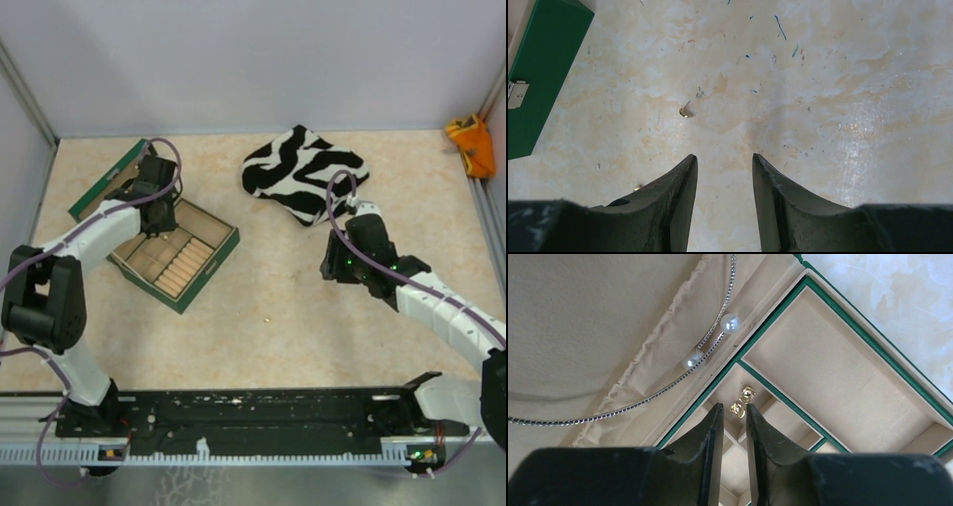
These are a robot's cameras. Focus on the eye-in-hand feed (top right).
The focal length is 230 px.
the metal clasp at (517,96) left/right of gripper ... left
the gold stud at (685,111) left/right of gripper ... left
